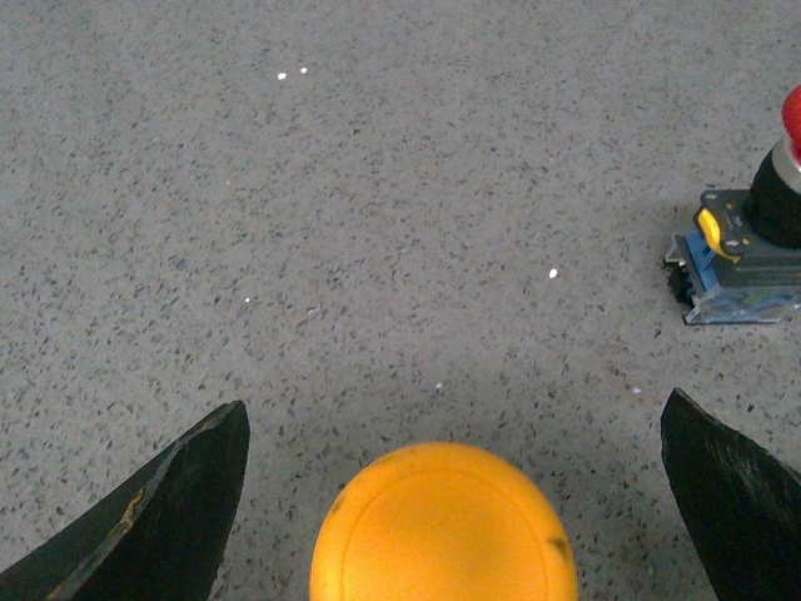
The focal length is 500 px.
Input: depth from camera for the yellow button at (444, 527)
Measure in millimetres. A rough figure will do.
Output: Maybe 74 mm.
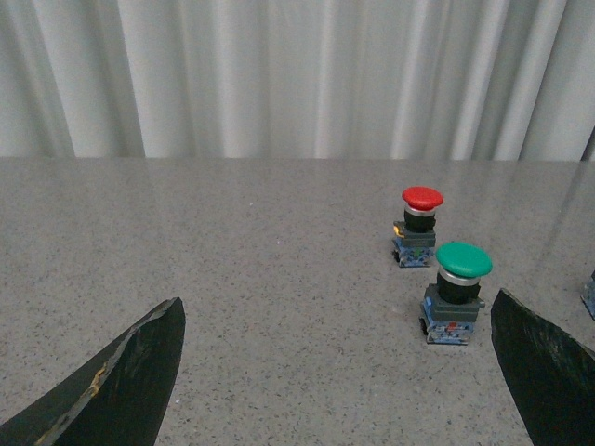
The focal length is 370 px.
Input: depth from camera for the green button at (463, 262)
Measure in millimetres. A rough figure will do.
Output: Maybe 249 mm.
